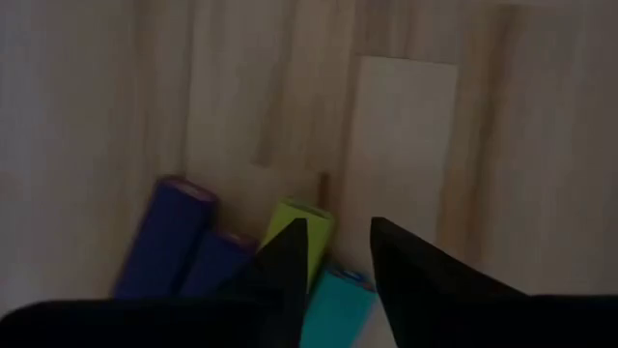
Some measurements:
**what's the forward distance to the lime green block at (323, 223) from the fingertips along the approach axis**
Around 11 mm forward.

